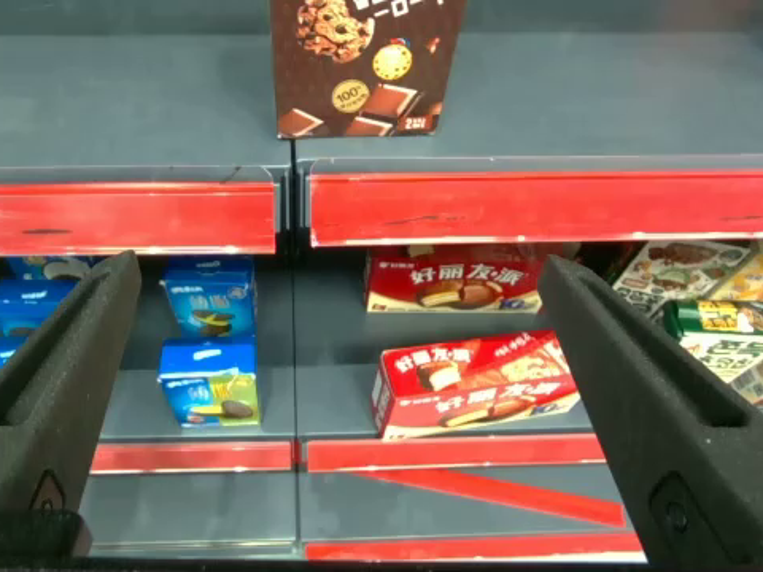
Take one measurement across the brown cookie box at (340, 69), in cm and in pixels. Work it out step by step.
Actual span ≈ 9.6 cm
Edges: (274, 69), (450, 69)
Span in pixels = 450 - 274 = 176 px
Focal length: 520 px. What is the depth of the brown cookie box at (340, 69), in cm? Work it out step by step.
Depth = focal length × actual span / span in pixels = 520 × 9.6 / 176 = 28.4 cm
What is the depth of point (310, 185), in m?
0.293
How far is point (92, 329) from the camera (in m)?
0.097
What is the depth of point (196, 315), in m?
0.623
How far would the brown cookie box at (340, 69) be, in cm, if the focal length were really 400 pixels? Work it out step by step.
Depth = focal length × actual span / span in pixels = 400 × 9.6 / 176 = 21.8 cm
